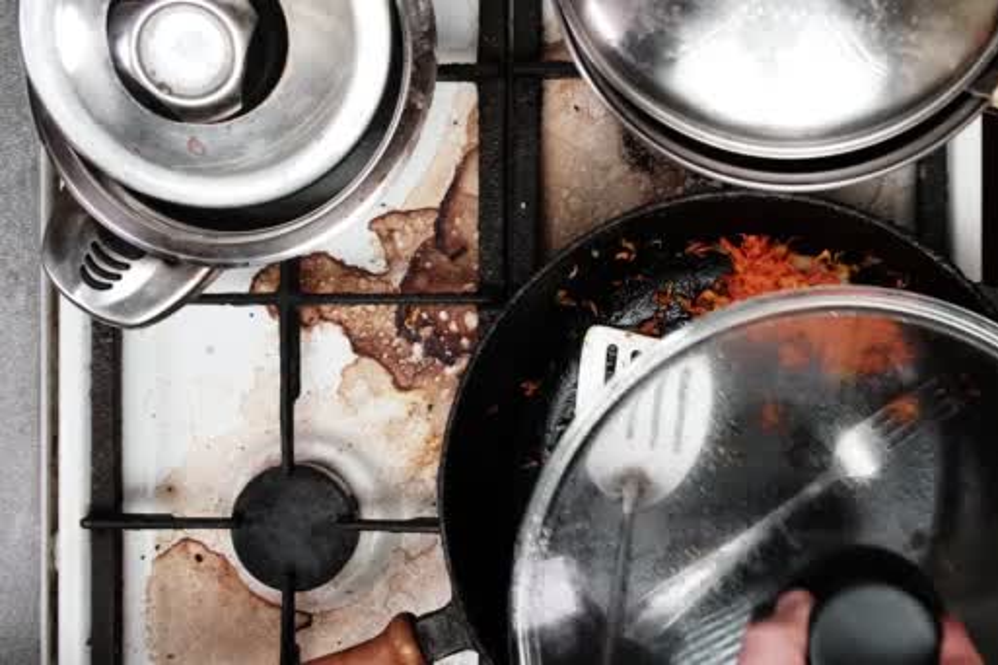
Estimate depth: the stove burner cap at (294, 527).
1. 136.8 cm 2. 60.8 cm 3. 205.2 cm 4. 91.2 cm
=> 4. 91.2 cm
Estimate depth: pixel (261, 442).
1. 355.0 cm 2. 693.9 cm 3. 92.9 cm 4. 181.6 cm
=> 3. 92.9 cm
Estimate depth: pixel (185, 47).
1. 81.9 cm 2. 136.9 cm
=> 1. 81.9 cm
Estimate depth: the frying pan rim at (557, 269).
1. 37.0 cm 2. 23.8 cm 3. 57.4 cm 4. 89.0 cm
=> 4. 89.0 cm
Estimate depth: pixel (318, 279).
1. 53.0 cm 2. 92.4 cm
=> 2. 92.4 cm
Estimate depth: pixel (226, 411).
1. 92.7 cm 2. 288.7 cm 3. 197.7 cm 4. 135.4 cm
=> 1. 92.7 cm
